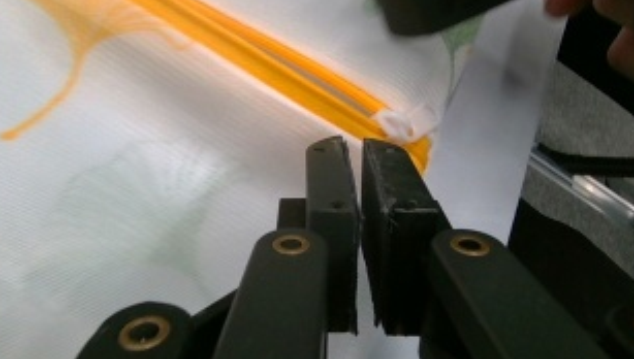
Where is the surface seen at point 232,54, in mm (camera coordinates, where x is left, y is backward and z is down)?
(24, -125, -35)

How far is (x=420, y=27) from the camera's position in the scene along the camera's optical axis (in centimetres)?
12.2

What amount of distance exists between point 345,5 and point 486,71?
58 mm

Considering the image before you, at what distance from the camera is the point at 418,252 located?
0.068 meters

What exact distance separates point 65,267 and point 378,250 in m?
0.065

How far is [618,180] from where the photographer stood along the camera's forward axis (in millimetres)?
1058

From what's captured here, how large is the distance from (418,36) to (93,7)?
8.9cm

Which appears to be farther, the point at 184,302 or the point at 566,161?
the point at 566,161

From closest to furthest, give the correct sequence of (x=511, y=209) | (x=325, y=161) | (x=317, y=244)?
(x=317, y=244), (x=325, y=161), (x=511, y=209)

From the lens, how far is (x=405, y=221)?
67 millimetres

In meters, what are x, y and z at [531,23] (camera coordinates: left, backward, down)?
(-0.092, -0.191, -0.067)

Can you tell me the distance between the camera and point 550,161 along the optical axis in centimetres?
101.1

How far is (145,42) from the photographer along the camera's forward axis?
0.119 metres

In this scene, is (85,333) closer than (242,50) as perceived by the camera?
Yes

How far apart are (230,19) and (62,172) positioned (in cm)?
6.3

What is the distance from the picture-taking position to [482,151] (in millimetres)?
148

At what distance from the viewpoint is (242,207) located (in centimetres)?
11.0

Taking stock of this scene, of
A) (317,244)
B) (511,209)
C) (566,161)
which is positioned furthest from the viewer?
(566,161)

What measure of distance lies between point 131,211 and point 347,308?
57 mm

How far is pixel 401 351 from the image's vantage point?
0.109 metres

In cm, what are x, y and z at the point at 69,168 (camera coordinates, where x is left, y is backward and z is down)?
(5.6, -9.9, -0.3)

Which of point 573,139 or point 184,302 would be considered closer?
point 184,302
